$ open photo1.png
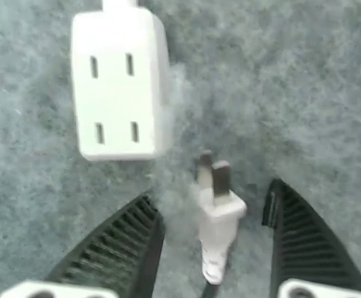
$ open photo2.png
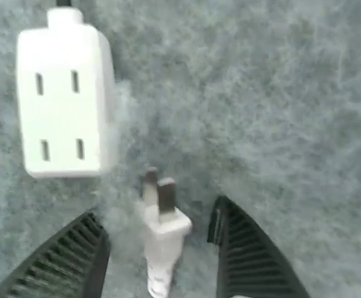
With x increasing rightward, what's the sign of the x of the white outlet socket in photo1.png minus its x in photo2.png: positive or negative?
positive
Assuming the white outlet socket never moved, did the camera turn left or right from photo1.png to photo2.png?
right
